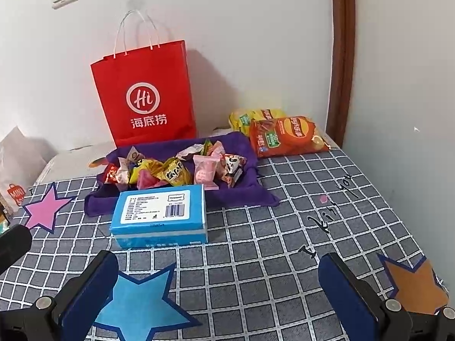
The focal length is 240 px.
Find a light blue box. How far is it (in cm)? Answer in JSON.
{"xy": [160, 216], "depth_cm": 35.5}
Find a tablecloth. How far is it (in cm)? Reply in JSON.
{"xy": [272, 231], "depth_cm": 38.5}
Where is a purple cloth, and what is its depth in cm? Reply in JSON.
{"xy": [245, 193], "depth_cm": 42.7}
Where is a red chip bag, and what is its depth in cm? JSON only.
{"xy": [285, 137], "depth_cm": 54.1}
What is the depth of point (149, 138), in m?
0.597
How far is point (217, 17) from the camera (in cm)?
51.9
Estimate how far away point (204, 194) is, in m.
0.391
